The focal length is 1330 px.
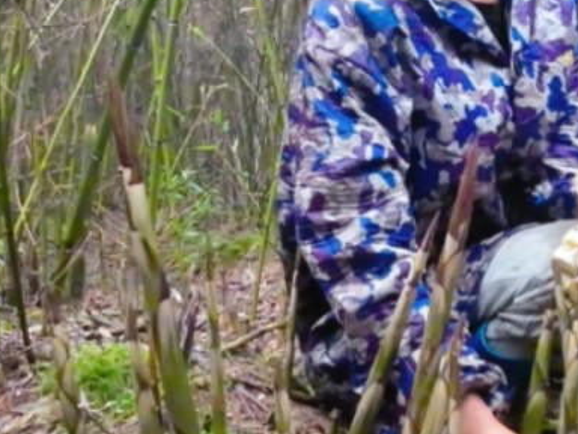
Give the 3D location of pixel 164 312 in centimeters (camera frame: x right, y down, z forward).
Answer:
(-9, 7, 106)

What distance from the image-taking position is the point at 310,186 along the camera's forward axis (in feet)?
4.55

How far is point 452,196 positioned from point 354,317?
303 millimetres

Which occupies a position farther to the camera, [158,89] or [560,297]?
[158,89]

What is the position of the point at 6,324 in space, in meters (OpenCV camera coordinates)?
(-0.39, 0.15, 1.96)

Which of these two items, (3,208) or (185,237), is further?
(185,237)

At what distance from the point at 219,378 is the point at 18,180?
151 cm

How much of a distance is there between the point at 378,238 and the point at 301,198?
0.31ft

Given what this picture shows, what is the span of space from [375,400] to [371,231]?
208mm

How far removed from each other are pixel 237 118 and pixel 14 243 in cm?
257

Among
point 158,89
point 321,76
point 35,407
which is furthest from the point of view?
point 158,89

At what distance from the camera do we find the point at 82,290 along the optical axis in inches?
87.8

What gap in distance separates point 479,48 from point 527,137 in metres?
0.17

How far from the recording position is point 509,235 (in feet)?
5.09

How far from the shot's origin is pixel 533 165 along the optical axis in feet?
5.54

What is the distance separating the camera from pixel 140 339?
112cm

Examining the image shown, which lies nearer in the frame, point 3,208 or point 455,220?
point 455,220

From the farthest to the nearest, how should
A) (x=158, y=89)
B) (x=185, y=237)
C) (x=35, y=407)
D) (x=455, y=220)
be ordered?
(x=185, y=237) > (x=158, y=89) > (x=35, y=407) > (x=455, y=220)

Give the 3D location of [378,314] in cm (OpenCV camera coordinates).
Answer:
(9, 10, 132)

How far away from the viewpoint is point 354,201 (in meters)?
1.37

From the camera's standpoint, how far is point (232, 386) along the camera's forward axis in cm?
171

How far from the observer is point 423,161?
155 centimetres

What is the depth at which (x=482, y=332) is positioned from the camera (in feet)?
4.80
